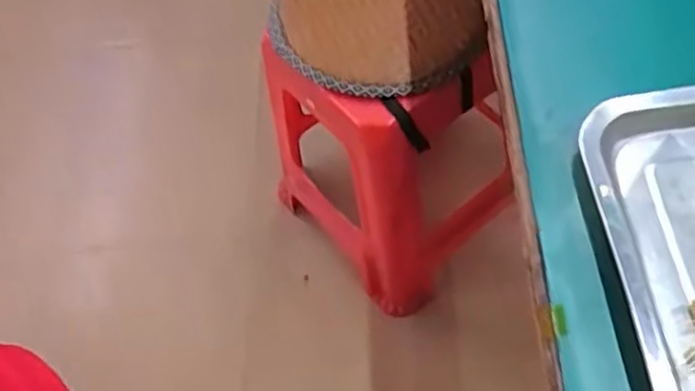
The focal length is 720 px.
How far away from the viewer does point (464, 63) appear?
2.848ft

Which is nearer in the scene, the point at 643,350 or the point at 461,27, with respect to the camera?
the point at 643,350

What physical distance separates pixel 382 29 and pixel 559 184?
611 millimetres

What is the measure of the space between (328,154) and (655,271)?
90.0 centimetres

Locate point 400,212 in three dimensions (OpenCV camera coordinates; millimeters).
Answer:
(81, 25, 1073)

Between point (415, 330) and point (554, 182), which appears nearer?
point (554, 182)

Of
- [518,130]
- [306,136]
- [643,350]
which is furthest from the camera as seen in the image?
[306,136]

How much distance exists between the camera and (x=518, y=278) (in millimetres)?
1093

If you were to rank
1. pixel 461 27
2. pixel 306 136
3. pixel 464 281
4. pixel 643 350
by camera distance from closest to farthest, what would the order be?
pixel 643 350 → pixel 461 27 → pixel 464 281 → pixel 306 136

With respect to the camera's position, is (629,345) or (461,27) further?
(461,27)

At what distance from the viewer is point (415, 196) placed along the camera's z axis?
1.040m

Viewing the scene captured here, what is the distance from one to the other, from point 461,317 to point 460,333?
0.081ft

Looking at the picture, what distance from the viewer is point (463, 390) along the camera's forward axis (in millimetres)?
1108

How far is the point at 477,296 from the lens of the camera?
1.125 m

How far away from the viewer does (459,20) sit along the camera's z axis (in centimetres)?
92.4

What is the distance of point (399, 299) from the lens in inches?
45.91

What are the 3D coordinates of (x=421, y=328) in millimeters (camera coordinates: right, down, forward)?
(122, 218, 1165)

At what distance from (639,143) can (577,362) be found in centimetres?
15.0

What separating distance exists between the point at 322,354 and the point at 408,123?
54.1 centimetres

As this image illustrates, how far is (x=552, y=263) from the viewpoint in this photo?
0.425 m

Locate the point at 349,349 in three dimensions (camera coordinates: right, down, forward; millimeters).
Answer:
(6, 266, 1250)

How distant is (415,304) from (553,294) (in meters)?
0.762

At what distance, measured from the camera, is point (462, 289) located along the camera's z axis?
1.134 meters
